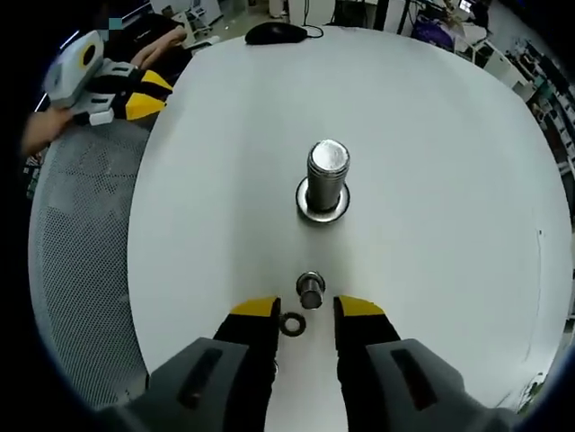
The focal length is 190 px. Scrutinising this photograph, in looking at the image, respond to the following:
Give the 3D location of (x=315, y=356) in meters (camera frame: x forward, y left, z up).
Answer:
(0.112, -0.011, -0.107)

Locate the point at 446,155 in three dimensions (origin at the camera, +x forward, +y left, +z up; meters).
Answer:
(0.150, -0.156, 0.063)

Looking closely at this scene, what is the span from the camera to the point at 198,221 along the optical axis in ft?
0.475

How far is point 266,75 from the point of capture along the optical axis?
0.635 feet

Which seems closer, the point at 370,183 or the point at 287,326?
the point at 287,326

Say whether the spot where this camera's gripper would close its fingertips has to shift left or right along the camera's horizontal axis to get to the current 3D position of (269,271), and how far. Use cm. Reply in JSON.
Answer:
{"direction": "left", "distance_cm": 3.3}

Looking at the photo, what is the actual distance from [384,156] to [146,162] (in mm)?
265

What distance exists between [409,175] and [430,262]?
7.8 cm

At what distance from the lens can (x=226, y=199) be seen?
0.148 metres

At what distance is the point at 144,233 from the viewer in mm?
145

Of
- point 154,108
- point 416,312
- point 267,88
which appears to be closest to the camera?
point 416,312

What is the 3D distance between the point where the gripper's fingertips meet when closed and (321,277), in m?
0.012

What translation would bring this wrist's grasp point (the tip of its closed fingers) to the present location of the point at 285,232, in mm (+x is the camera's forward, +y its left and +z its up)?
(11, 22, 42)

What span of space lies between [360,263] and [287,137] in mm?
123

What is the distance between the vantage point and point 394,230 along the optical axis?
0.134 m

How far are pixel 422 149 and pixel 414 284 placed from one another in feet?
0.418

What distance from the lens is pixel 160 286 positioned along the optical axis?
0.130 m

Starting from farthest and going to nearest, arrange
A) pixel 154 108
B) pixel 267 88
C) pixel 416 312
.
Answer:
pixel 267 88 > pixel 154 108 > pixel 416 312

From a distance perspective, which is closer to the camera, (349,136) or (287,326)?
(287,326)

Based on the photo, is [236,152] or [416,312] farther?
[236,152]

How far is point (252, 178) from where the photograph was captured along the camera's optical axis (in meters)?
0.152

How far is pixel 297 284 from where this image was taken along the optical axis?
12.6 centimetres

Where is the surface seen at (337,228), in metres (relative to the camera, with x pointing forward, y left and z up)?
(0.138, -0.027, -0.010)

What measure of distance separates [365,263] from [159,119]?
0.311m

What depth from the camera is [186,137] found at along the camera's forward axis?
0.173 m

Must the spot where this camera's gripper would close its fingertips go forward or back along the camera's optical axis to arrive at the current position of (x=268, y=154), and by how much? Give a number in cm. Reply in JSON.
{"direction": "forward", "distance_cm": 3.0}

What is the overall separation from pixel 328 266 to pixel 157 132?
0.861ft
